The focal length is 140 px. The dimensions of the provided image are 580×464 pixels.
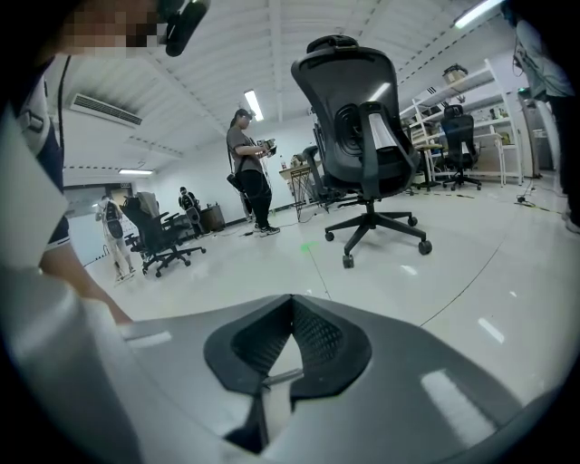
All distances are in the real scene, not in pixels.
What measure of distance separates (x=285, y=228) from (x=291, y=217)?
0.63m

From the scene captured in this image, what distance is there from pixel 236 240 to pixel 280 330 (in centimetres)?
200.7

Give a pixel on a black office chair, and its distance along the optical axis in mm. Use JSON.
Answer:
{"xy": [362, 137], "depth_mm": 475}

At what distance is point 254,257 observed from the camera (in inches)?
43.14

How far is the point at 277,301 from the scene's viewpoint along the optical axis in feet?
0.30

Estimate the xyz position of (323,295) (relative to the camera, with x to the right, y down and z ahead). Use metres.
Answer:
(0.125, 0.267, 0.500)

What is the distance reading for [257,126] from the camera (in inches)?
137.93

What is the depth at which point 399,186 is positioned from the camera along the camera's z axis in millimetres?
496

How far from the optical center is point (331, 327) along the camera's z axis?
0.06 meters

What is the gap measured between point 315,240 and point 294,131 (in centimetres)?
385.3

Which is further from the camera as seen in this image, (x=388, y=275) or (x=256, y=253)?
(x=256, y=253)

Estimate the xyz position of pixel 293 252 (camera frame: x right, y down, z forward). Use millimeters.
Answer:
(7, 177, 989)

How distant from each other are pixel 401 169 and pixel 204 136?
4.74m

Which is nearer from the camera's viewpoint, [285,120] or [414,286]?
[414,286]

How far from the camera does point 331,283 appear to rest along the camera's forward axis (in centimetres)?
55.9

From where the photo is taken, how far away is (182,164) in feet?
11.67

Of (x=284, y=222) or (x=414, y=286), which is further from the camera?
(x=284, y=222)

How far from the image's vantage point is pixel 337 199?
90.38 inches
